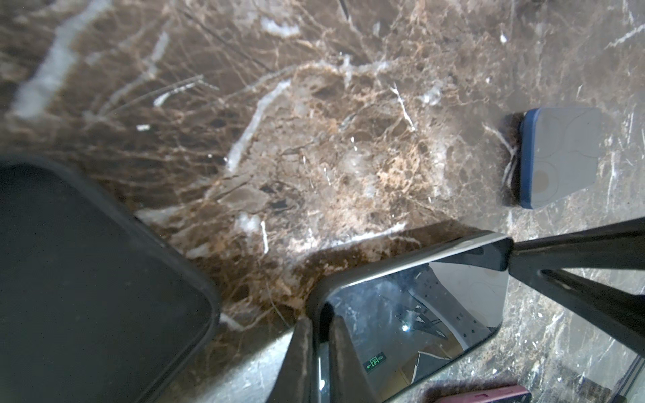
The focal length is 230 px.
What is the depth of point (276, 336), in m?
0.10
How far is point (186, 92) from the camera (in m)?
0.08
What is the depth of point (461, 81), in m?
0.14
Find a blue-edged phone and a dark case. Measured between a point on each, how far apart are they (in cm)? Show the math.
Blue-edged phone: at (558, 157), depth ≈ 18.3 cm
Dark case: at (311, 301), depth ≈ 9.9 cm
Gap across the image ≈ 21.1 cm
Depth gap = 18.3 - 9.9 = 8.4 cm
Straight-line distance = sqrt(gap across the image^2 + depth gap^2) = sqrt(21.1^2 + 8.4^2) = 22.7 cm
